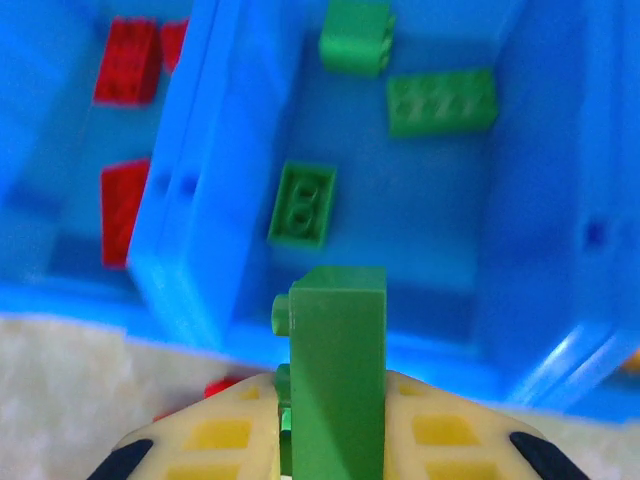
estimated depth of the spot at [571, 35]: 153 millimetres.
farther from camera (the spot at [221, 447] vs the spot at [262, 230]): The spot at [262, 230].
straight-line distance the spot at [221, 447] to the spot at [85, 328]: 232 millimetres.
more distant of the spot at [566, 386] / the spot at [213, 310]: The spot at [213, 310].
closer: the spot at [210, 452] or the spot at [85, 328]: The spot at [210, 452].
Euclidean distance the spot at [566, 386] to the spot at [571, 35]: 136 millimetres.
